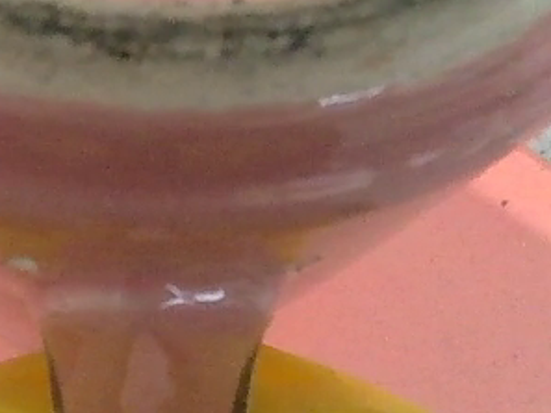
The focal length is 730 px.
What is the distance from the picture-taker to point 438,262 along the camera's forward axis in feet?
0.534

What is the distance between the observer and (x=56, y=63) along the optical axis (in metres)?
0.040

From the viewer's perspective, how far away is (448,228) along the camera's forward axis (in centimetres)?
16.5

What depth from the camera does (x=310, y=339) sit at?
152mm

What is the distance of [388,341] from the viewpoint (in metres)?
0.155

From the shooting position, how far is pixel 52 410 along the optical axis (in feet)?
0.234

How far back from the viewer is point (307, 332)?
0.500ft

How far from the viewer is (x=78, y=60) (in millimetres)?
40
